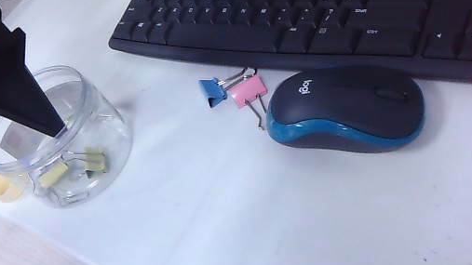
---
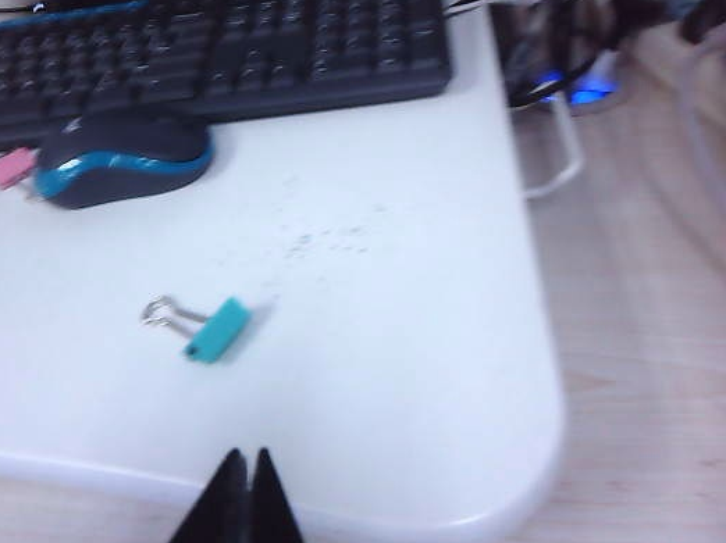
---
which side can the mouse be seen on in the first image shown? right
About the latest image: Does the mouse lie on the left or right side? left
